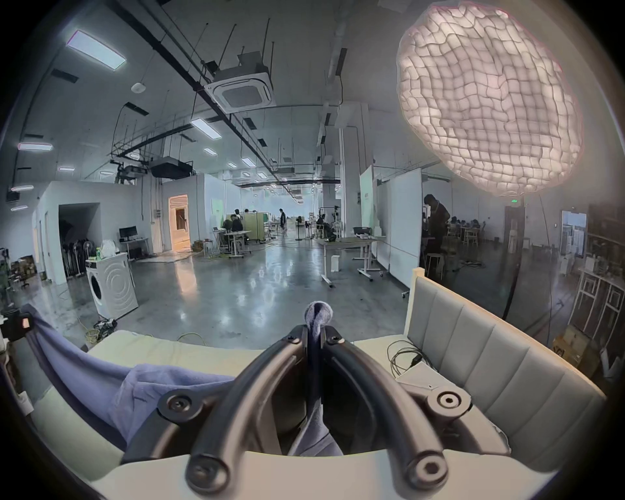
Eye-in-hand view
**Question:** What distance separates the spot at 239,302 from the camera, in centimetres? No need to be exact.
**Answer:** 247

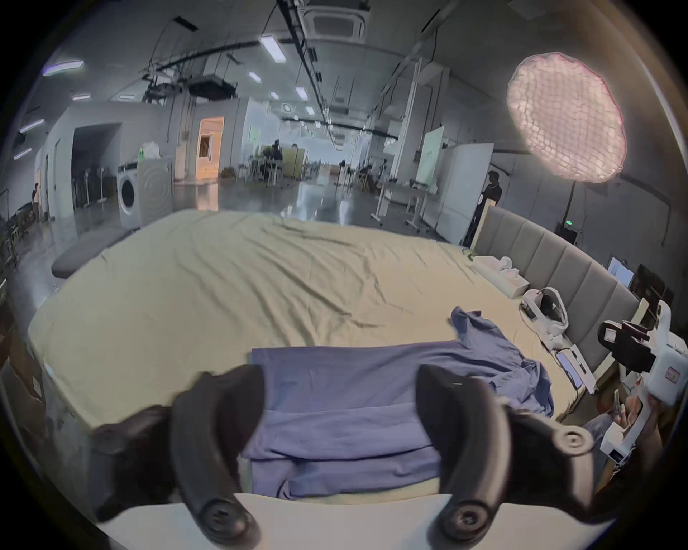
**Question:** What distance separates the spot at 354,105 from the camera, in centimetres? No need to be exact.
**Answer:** 567

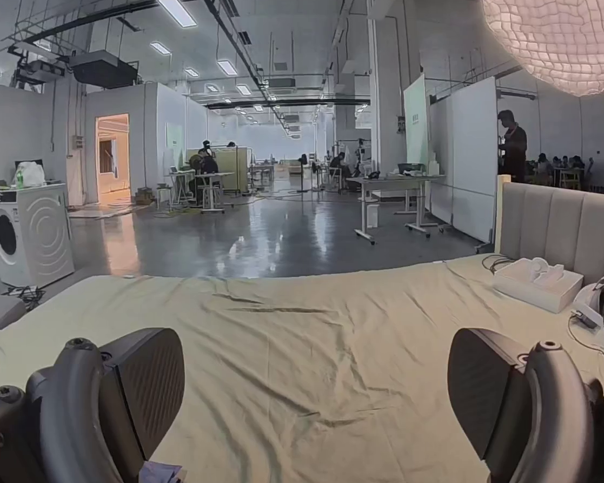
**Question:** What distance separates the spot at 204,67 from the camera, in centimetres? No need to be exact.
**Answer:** 701

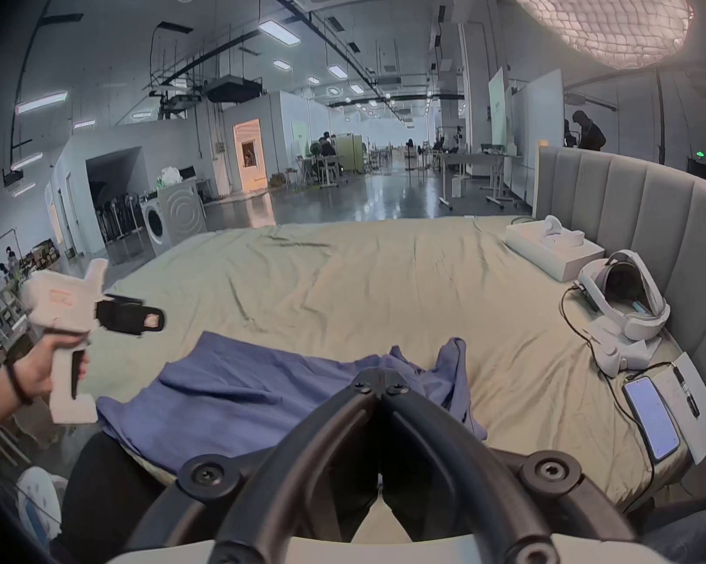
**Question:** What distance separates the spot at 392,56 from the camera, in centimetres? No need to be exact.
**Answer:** 528

